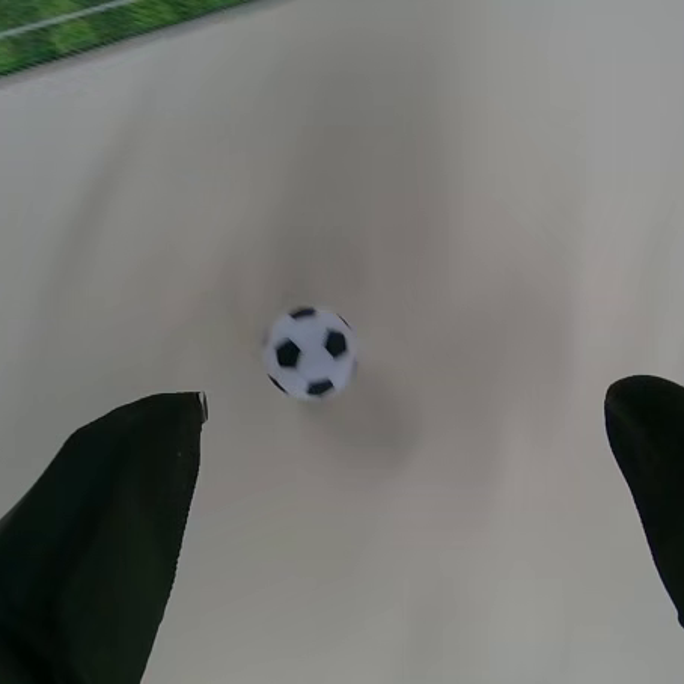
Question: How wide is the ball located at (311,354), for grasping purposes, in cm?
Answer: 2.2 cm

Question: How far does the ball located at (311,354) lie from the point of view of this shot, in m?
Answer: 0.132 m

